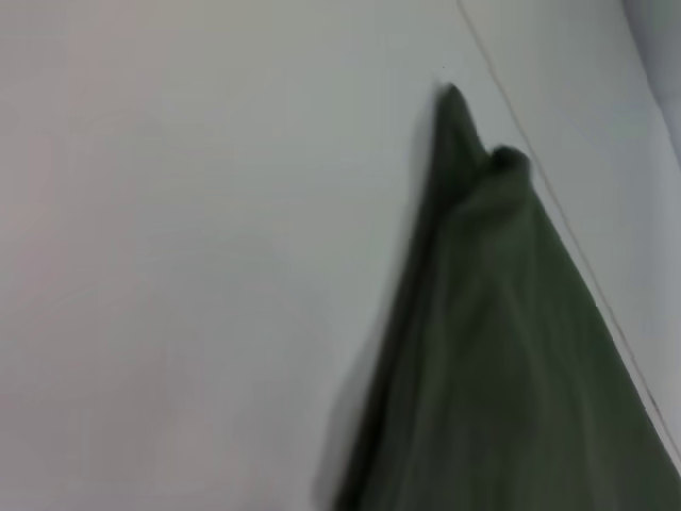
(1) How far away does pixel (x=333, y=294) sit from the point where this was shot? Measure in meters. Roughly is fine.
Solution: I'd estimate 0.22 m.
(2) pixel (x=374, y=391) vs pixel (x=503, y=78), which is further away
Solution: Pixel (x=503, y=78), by depth.
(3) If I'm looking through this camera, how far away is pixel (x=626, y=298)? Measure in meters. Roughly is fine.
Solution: Around 0.59 m.
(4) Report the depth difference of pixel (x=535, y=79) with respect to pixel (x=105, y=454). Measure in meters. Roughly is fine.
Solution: Depth difference is 0.35 m.
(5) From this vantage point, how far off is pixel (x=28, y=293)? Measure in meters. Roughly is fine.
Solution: Depth: 0.13 m.
